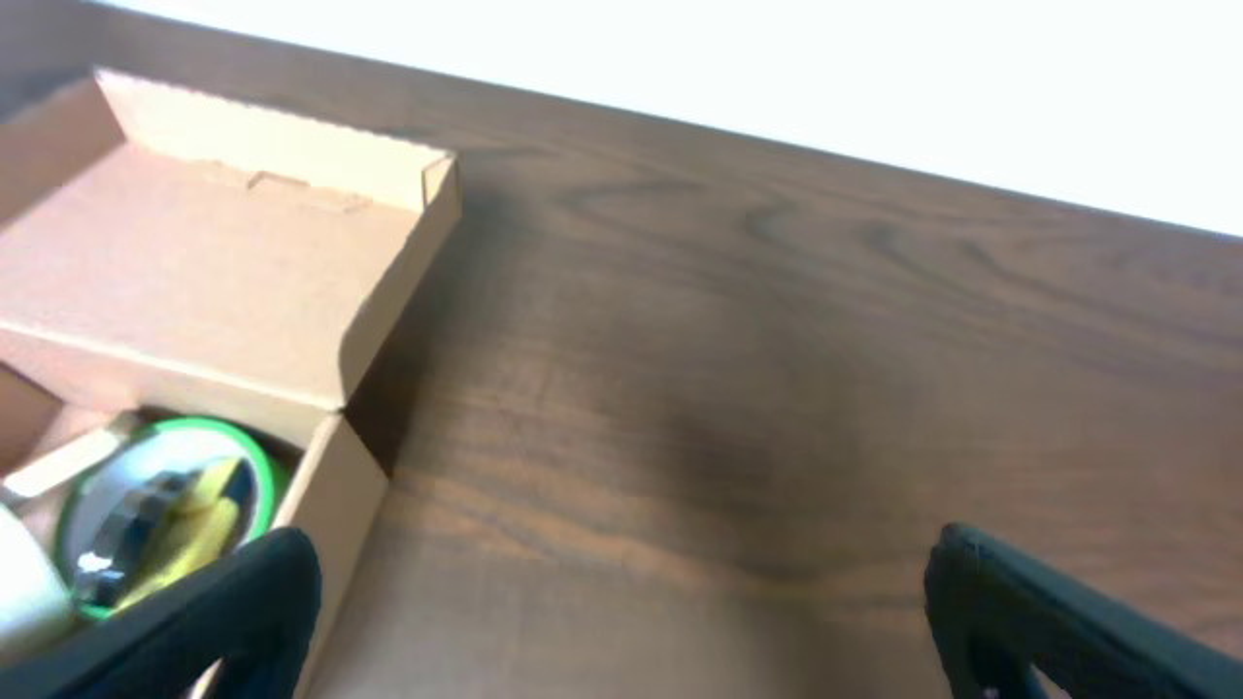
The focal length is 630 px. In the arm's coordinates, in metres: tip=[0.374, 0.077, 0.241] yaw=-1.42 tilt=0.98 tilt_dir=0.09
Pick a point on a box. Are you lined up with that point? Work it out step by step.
Box: pixel (226, 226)
Spot straight below the gripper: (572, 681)
Error right in the picture: about -0.185 m
Error up in the picture: about 0.195 m
Picture right, in the arm's axes = (cos(yaw), sin(yaw)) = (cos(-1.42), sin(-1.42)) = (0.150, -0.989)
Picture up, in the arm's axes = (-sin(yaw), cos(yaw)) = (0.989, 0.150)
Move = error right * picture right + error up * picture up = -0.185 * (0.150, -0.989) + 0.195 * (0.989, 0.150) = (0.165, 0.212) m
New position = tip + move = (0.374, 0.077) + (0.165, 0.212) = (0.539, 0.289) m
Length of the move = sqrt(0.165^2 + 0.212^2) = 0.269 m
Lined up (within 0.02 m)? 0.269 >= 0.02, so no
